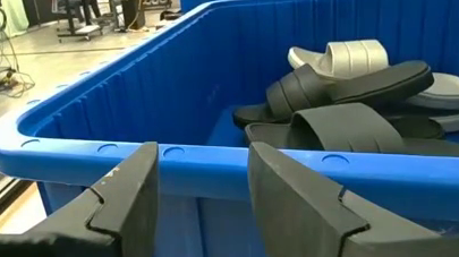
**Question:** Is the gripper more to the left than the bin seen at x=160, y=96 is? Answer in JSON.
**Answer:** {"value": false}

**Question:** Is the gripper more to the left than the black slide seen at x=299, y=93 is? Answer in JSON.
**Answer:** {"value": true}

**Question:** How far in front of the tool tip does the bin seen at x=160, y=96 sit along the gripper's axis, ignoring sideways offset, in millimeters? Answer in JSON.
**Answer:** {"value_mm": 320}

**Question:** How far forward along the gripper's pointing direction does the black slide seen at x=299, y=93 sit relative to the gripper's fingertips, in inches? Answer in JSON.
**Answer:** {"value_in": 13.8}

